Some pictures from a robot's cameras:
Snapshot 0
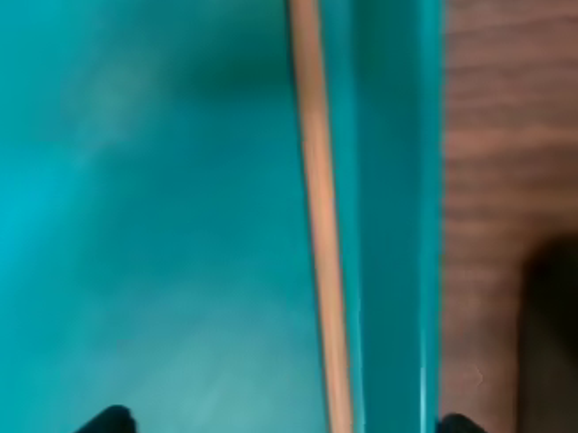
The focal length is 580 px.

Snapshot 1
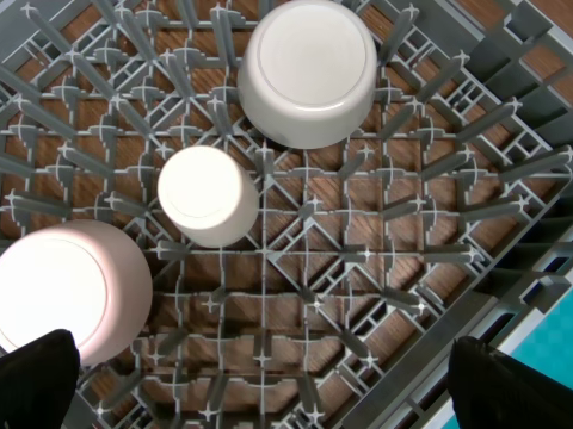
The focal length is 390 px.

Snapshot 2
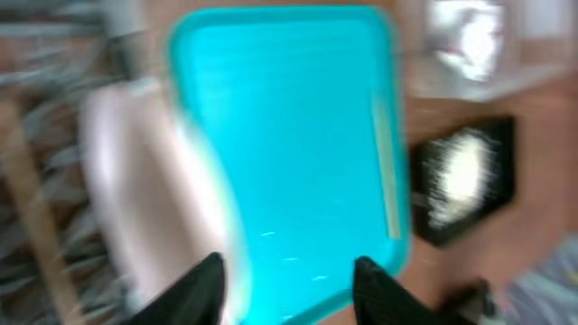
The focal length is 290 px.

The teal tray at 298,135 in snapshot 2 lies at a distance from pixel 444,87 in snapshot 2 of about 0.297 meters.
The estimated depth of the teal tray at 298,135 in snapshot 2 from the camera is 0.378 meters.
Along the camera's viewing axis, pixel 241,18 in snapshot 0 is 0.129 meters out.
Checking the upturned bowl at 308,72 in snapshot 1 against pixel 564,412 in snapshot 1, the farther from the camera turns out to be the upturned bowl at 308,72 in snapshot 1.
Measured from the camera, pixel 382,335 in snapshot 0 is 0.149 meters away.
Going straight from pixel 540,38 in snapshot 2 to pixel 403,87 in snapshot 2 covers 0.313 meters.
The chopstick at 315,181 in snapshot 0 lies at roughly 0.139 meters from the camera.
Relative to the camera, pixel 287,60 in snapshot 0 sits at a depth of 0.132 meters.
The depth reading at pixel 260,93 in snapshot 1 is 0.290 meters.
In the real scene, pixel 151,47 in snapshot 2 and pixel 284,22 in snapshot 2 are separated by 0.155 meters, point to point.
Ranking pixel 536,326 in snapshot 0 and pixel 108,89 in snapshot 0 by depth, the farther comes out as pixel 536,326 in snapshot 0.
